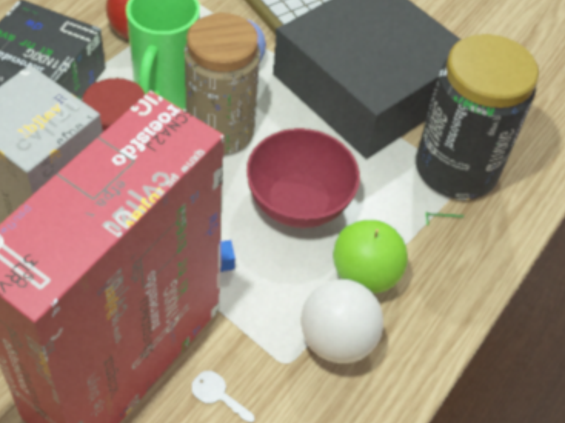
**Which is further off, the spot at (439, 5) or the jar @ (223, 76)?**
the spot at (439, 5)

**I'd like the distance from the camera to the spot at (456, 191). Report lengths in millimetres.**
about 849 millimetres

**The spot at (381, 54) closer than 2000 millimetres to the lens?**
yes

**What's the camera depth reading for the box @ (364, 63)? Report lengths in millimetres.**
about 865 millimetres

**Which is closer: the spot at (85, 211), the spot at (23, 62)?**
the spot at (85, 211)

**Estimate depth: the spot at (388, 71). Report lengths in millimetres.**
about 861 millimetres

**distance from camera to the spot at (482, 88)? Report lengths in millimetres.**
about 749 millimetres

